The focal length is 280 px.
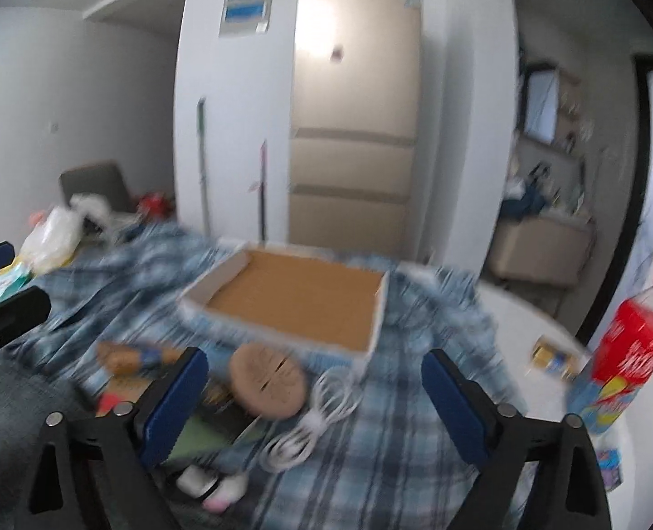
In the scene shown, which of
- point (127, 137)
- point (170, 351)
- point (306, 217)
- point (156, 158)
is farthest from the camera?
point (156, 158)

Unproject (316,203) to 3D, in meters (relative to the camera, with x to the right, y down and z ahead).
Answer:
(-0.043, -0.268, 1.186)

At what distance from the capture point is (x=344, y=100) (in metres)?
0.974

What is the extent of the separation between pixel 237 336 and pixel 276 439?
0.125m

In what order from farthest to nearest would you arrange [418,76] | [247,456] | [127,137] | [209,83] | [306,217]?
[127,137] > [209,83] > [306,217] > [418,76] > [247,456]

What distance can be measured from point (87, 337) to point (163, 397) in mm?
332

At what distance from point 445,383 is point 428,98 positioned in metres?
1.713

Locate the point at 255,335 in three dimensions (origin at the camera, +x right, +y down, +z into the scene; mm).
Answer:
(-74, 75, 282)

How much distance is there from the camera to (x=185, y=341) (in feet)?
0.988

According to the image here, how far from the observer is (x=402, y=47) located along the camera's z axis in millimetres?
838

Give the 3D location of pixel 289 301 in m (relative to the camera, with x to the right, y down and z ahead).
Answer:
(-0.053, 0.053, 0.398)

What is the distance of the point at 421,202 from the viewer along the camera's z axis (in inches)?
64.45

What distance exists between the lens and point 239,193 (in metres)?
1.707

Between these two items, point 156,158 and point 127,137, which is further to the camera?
point 156,158

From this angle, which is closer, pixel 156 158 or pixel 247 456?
pixel 247 456

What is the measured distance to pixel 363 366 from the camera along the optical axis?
0.880 feet

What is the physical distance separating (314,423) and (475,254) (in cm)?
134.2

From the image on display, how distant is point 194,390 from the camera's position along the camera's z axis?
0.087 metres

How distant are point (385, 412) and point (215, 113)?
1.818m

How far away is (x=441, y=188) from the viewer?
4.650ft

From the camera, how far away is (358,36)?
2.738 ft

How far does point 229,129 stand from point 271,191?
0.494 metres

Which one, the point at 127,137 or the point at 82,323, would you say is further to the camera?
the point at 127,137
